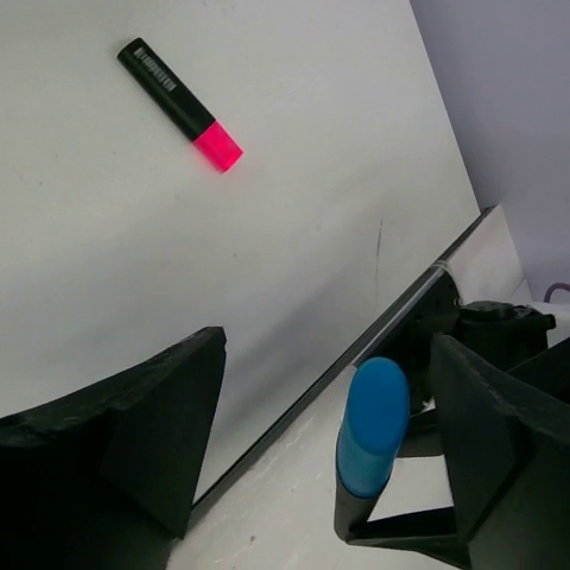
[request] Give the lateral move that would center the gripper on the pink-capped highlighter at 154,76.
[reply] 12.8 cm left
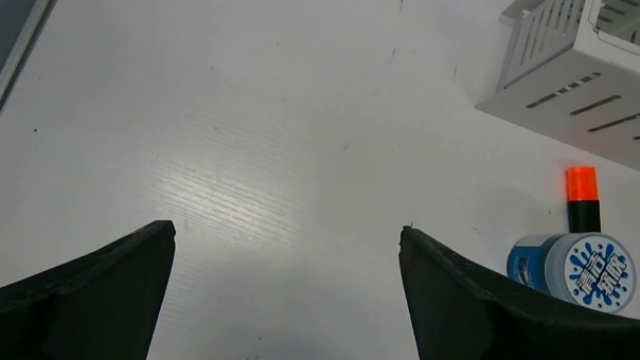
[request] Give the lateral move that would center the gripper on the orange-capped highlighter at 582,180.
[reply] 26.8 cm right
